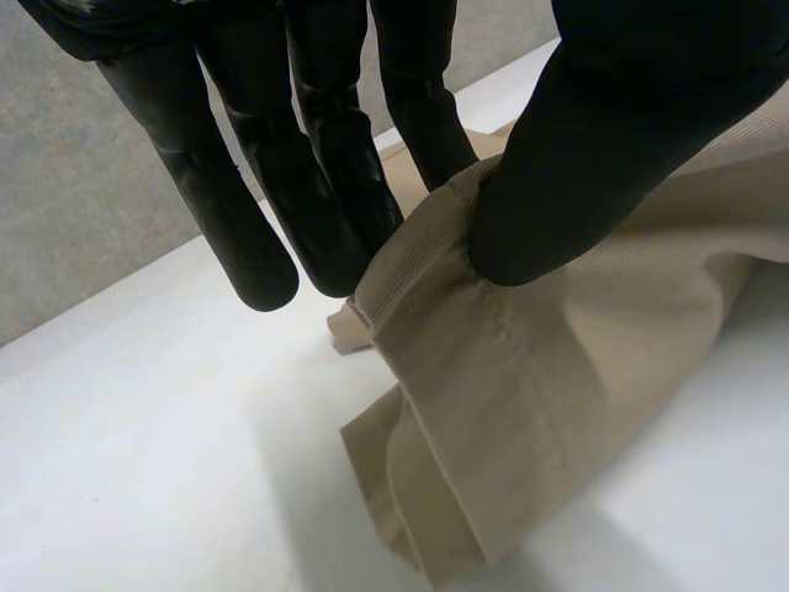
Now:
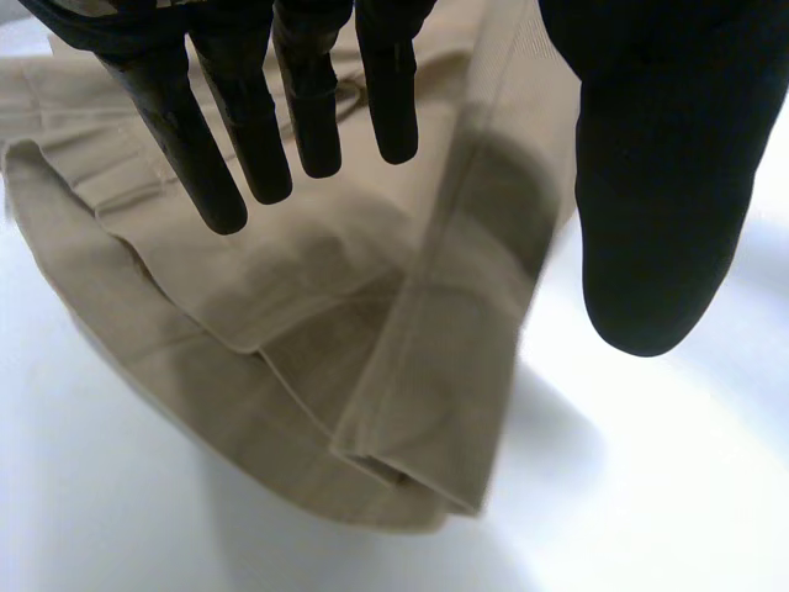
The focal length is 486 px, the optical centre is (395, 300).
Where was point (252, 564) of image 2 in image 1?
out of view
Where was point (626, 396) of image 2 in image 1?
out of view
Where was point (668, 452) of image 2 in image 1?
out of view
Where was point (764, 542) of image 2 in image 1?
out of view
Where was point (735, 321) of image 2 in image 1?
out of view
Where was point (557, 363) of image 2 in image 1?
out of view
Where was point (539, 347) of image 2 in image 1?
out of view
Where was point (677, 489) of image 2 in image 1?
out of view
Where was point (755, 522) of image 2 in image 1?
out of view
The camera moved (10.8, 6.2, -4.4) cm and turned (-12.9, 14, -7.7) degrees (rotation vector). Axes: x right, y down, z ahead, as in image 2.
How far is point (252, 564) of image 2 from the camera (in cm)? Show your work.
In image 1: out of view, so can't triangulate
Depth ≈ 25.5 cm
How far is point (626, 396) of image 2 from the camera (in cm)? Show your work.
In image 1: out of view, so can't triangulate
Depth ≈ 30.1 cm
